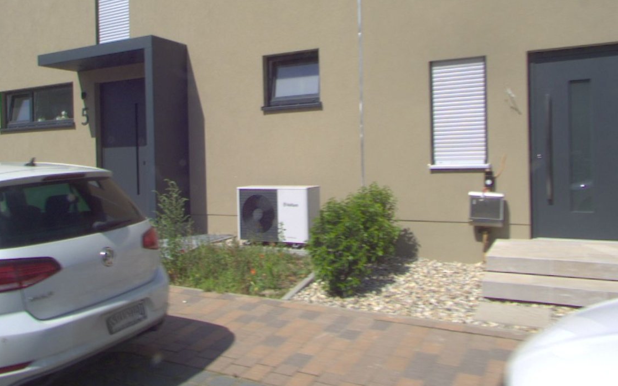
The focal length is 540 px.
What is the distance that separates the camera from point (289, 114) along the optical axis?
26.7ft

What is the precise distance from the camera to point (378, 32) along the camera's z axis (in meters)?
7.54

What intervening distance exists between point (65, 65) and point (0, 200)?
7110 mm

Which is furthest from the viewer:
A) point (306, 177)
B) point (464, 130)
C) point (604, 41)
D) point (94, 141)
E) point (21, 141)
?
point (21, 141)

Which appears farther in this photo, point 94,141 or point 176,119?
point 94,141

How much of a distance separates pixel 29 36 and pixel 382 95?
743 cm

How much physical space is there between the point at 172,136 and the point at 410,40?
3.85m

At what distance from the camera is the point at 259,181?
839cm

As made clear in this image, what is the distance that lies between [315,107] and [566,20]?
3220 millimetres

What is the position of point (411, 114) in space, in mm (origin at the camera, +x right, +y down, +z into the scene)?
(1338, -1008, 7444)

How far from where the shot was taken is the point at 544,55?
22.6 feet

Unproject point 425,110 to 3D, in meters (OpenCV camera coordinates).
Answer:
(1.51, -1.05, 7.38)

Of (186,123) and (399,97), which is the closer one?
(399,97)

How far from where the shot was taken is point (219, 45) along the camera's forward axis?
8.51 metres

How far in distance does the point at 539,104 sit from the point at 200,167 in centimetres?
497

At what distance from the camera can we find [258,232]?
25.0ft

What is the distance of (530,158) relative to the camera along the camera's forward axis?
6.92 meters

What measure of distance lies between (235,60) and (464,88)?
3433 millimetres

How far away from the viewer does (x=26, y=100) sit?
11443mm

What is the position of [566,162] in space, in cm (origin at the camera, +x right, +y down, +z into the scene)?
(301, -36, 690)

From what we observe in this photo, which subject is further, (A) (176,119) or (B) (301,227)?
(A) (176,119)

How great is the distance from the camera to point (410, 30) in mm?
7381

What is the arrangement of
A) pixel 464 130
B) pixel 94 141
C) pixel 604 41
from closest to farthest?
pixel 604 41 < pixel 464 130 < pixel 94 141
